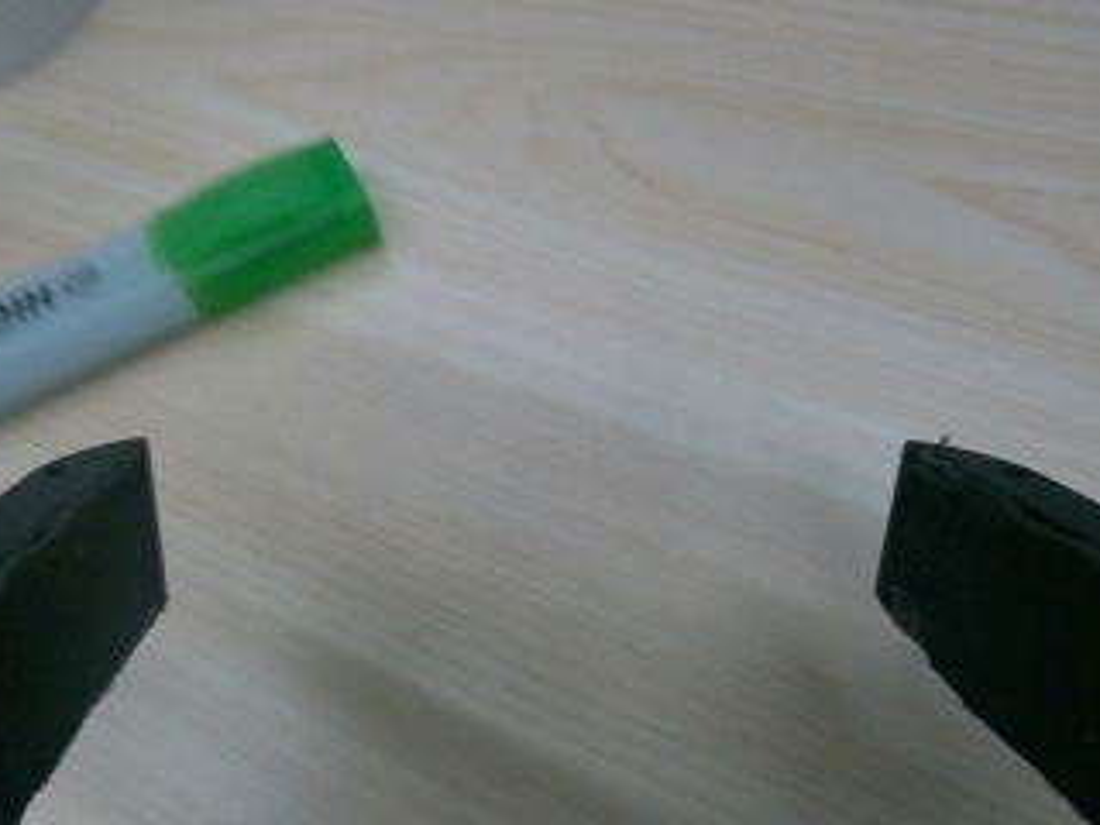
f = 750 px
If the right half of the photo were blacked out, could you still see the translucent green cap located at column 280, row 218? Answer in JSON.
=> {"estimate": "yes"}
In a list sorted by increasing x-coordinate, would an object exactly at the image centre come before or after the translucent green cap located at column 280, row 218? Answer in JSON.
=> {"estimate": "after"}
